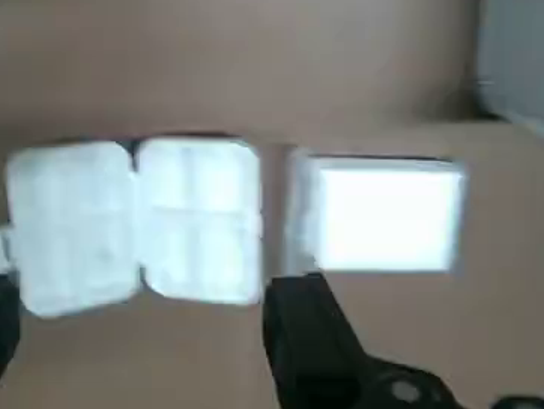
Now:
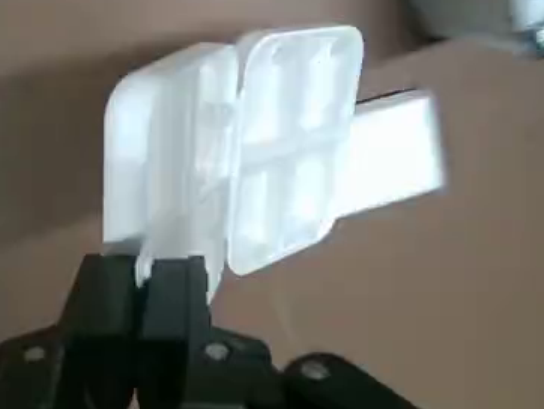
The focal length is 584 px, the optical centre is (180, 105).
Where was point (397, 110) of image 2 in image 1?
[419, 176]
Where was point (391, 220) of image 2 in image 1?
[381, 285]
